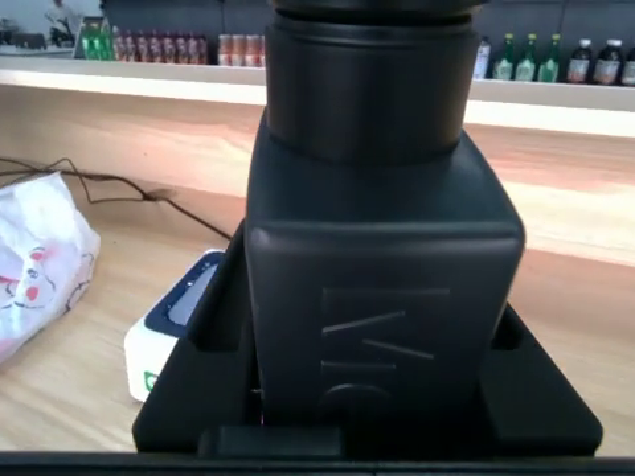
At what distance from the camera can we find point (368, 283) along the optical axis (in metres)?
0.058

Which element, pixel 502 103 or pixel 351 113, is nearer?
pixel 351 113

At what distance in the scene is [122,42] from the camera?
201.8 centimetres

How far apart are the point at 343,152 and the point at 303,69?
1.3 cm

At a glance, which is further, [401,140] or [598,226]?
[598,226]

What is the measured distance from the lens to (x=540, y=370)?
0.078m

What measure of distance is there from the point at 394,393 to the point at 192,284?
0.920 feet

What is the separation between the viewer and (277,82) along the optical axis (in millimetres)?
65

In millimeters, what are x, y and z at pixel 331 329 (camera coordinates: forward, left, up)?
(63, -2, -13)

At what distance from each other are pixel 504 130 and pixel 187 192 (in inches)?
17.53

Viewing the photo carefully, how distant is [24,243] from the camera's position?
461 mm

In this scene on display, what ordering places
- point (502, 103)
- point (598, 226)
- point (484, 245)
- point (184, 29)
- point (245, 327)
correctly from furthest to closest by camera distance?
point (184, 29) > point (598, 226) > point (502, 103) > point (245, 327) > point (484, 245)

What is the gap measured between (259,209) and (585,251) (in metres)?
0.522

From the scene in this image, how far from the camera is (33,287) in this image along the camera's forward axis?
36.4cm

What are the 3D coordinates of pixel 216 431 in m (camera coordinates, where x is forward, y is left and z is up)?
(0.065, 0.015, -0.030)

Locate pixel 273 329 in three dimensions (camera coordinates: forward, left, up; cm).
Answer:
(6.3, 0.6, -1.3)

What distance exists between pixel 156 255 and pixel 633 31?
6.279 ft

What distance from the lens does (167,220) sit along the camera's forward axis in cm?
57.2

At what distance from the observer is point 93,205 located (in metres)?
0.623

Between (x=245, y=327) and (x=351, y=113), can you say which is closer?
(x=351, y=113)

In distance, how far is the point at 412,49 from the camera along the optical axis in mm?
57

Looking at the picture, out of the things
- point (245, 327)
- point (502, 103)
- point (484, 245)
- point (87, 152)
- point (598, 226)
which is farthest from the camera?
point (87, 152)
